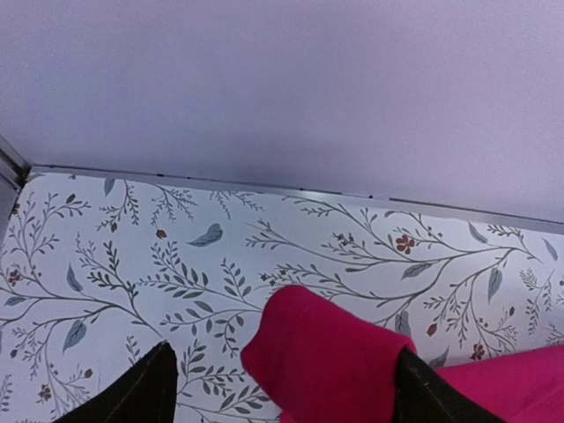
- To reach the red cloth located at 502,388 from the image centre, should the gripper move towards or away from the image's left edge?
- away from
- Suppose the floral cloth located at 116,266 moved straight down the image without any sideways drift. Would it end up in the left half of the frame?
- yes
